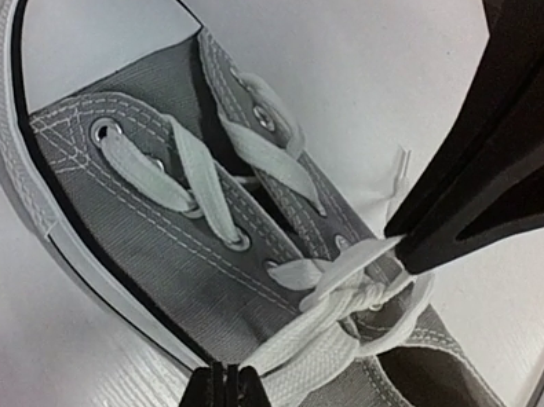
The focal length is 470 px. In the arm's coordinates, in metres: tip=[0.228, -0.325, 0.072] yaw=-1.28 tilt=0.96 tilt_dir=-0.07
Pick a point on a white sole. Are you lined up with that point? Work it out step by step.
White sole: at (40, 204)
Where the gripper would land, going straight down: (139, 365)
Error right in the picture: about -0.041 m
Error up in the picture: about 0.049 m
Picture right, in the arm's axes = (cos(yaw), sin(yaw)) = (cos(-1.28), sin(-1.28)) = (0.287, -0.958)
Picture up, in the arm's axes = (-sin(yaw), cos(yaw)) = (0.958, 0.287)
Move = error right * picture right + error up * picture up = -0.041 * (0.287, -0.958) + 0.049 * (0.958, 0.287) = (0.035, 0.053) m
New position = tip + move = (0.228, -0.325) + (0.035, 0.053) = (0.263, -0.272) m
Distance to move = sqrt(0.035^2 + 0.053^2) = 0.064 m
Lined up (within 0.02 m)? 0.064 >= 0.02, so no
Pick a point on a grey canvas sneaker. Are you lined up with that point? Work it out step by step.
Grey canvas sneaker: at (156, 160)
Where the gripper would land, going straight down: (139, 365)
Error right in the picture: about -0.011 m (measured in the arm's xy plane; from this camera angle, the point appears right of the landing spot)
Error up in the picture: about 0.060 m
Picture right, in the arm's axes = (cos(yaw), sin(yaw)) = (cos(-1.28), sin(-1.28)) = (0.287, -0.958)
Picture up, in the arm's axes = (-sin(yaw), cos(yaw)) = (0.958, 0.287)
Move = error right * picture right + error up * picture up = -0.011 * (0.287, -0.958) + 0.060 * (0.958, 0.287) = (0.054, 0.028) m
New position = tip + move = (0.228, -0.325) + (0.054, 0.028) = (0.282, -0.297) m
Distance to move = sqrt(0.054^2 + 0.028^2) = 0.061 m
Lined up (within 0.02 m)? 0.061 >= 0.02, so no
